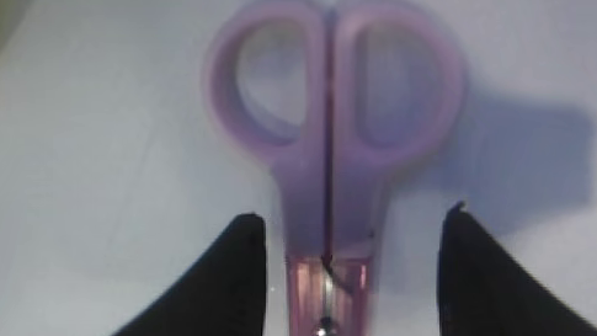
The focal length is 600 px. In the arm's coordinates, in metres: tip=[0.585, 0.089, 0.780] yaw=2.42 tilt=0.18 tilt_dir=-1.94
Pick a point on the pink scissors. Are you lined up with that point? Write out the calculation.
Pink scissors: at (331, 134)
Spot straight below the gripper: (354, 231)
Error right in the picture ≈ -0.005 m
Error up in the picture ≈ 0.021 m
Picture right, in the arm's axes = (cos(yaw), sin(yaw)) = (cos(2.42), sin(2.42)) = (-0.751, 0.661)
Picture up, in the arm's axes = (-sin(yaw), cos(yaw)) = (-0.661, -0.751)
Move = error right × picture right + error up × picture up = -0.005 × (-0.751, 0.661) + 0.021 × (-0.661, -0.751) = (-0.010, -0.019) m
Target = tip + move = (0.585, 0.089) + (-0.010, -0.019) = (0.575, 0.070) m
Length of the move = √((-0.010)² + (-0.019)²) = 0.021 m
Lined up (within 0.02 m)? 0.021 ≥ 0.02, so no
